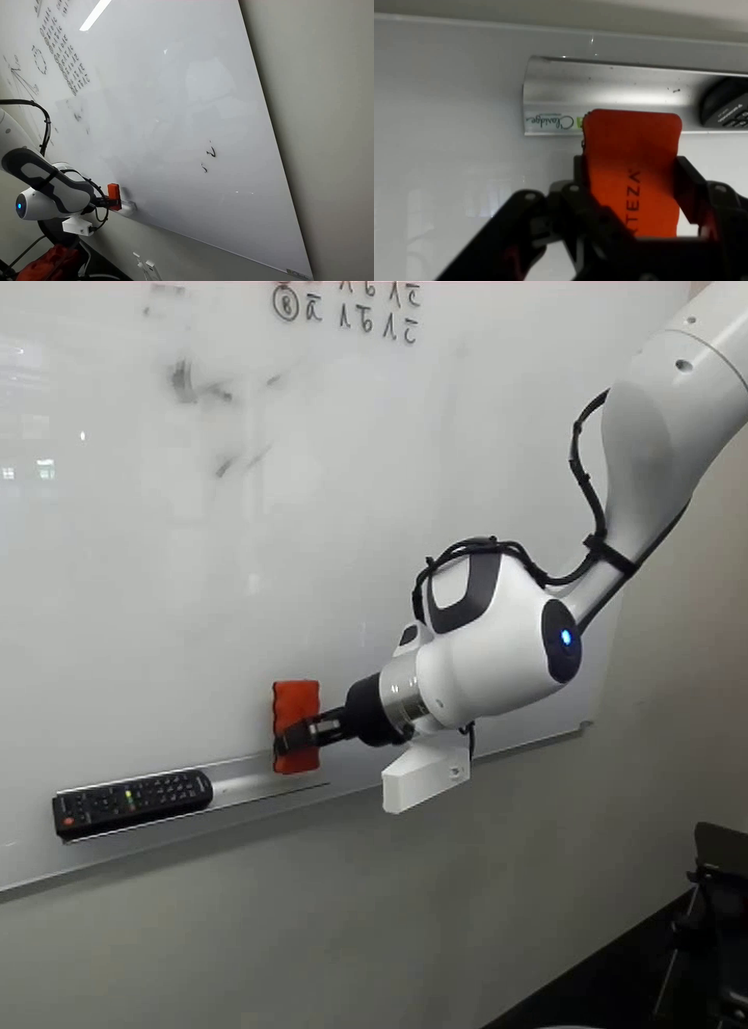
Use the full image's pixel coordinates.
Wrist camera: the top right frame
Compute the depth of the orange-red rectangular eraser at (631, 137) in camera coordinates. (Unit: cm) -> I'd say 15.6 cm.
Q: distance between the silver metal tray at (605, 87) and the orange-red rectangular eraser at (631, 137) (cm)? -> approx 6.8 cm
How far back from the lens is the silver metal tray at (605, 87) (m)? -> I'd say 0.212 m.
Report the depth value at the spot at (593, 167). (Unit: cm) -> Approximately 15.5 cm.
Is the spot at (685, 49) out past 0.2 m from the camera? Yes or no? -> yes
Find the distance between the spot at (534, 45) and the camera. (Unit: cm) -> It's 23.6 cm away.
